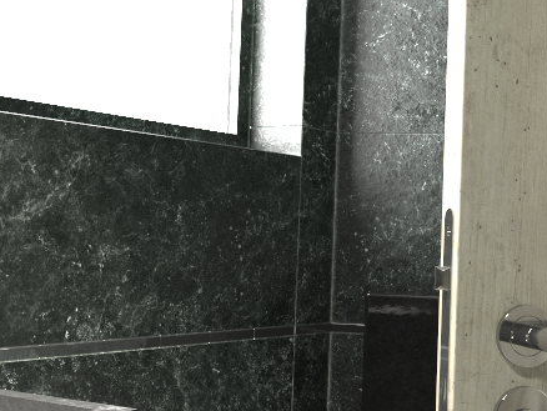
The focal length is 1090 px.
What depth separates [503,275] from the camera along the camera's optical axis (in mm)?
1061

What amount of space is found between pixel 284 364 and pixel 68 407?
134 cm

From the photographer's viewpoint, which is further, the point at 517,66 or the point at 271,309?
the point at 271,309

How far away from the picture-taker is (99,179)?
7.97ft

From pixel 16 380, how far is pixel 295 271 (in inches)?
37.6

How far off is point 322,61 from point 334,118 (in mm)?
166

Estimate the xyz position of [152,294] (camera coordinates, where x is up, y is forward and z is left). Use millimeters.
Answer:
(-205, 2565, 273)

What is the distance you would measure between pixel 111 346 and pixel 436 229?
1037mm

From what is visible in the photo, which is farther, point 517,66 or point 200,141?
point 200,141

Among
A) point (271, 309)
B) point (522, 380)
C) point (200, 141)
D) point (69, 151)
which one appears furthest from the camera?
point (271, 309)

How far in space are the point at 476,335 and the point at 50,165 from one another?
4.73 ft

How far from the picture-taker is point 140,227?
2.53 metres

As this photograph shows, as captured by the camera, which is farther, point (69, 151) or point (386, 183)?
point (386, 183)

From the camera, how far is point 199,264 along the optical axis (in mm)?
2691

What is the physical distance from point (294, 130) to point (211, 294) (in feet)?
1.87

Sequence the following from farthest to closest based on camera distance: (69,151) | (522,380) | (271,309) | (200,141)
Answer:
(271,309), (200,141), (69,151), (522,380)

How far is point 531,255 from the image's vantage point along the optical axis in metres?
1.07

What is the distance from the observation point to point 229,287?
9.12 ft

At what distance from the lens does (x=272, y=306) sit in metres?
2.93

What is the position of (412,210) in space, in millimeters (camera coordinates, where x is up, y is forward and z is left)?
(-14, 3079, -398)

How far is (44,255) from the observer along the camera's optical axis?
91.0 inches

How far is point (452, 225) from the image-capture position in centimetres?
107

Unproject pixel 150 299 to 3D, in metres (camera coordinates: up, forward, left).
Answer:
(-0.22, 2.56, 0.28)
